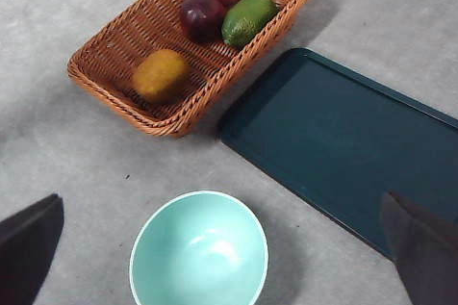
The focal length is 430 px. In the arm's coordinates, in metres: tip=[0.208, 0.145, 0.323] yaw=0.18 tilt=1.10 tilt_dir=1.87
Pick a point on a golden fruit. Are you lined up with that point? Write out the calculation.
Golden fruit: pixel (161, 74)
Going straight down, the gripper lands: below the image
Gap right in the image ≈ -0.124 m
Gap up in the image ≈ 0.296 m
Image right, in the arm's axes = (cos(yaw), sin(yaw)) = (cos(0.18), sin(0.18)) = (0.984, 0.179)
Image up, in the arm's axes = (-sin(yaw), cos(yaw)) = (-0.179, 0.984)
Move = gap right × image right + gap up × image up = -0.124 × (0.984, 0.179) + 0.296 × (-0.179, 0.984) = (-0.175, 0.269) m
New position = tip + move = (0.208, 0.145) + (-0.175, 0.269) = (0.033, 0.414) m
Distance to move = √((-0.175)² + 0.269²) = 0.321 m
Lined up (within 0.02 m)? 0.321 ≥ 0.02, so no
